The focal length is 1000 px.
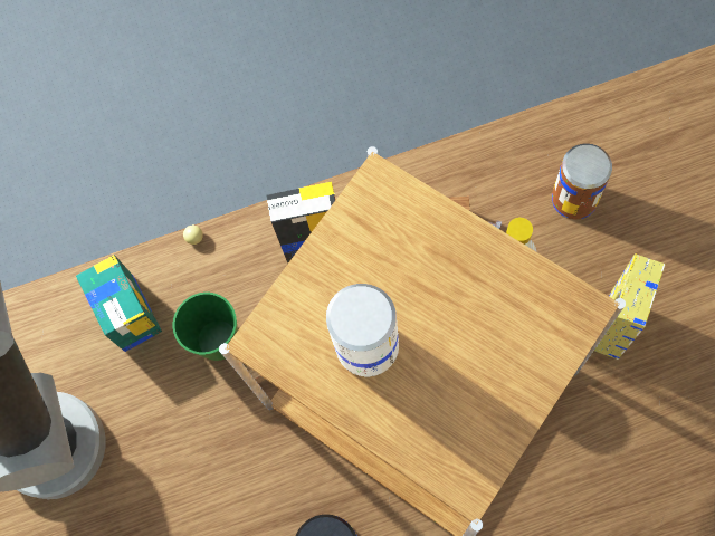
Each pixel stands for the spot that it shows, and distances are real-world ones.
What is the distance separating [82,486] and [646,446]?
29.88 inches

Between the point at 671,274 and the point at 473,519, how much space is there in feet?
1.90

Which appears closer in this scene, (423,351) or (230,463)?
(423,351)

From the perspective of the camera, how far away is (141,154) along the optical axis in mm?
2372

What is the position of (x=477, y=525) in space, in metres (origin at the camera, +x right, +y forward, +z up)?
(0.119, 0.984, -0.254)

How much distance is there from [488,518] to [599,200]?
46.6 cm

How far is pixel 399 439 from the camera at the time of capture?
1.01 metres

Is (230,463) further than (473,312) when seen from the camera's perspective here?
Yes

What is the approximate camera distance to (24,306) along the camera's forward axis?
1442 millimetres

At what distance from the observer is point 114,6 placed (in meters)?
2.51

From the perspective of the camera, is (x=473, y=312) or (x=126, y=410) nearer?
(x=473, y=312)

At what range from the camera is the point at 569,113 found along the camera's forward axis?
4.871 feet

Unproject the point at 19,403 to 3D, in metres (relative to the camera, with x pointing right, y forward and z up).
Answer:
(-0.352, 1.038, -0.141)

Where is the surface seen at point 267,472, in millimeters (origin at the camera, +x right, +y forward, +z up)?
(-122, 1346, -277)

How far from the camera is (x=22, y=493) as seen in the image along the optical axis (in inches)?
52.18

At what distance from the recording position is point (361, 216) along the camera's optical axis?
109.4cm

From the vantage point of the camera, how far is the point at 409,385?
1031mm

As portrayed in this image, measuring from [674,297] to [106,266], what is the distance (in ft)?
2.57

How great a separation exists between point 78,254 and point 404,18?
968 millimetres

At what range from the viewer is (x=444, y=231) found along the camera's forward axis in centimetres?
108.2

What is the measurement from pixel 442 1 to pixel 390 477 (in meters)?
1.48
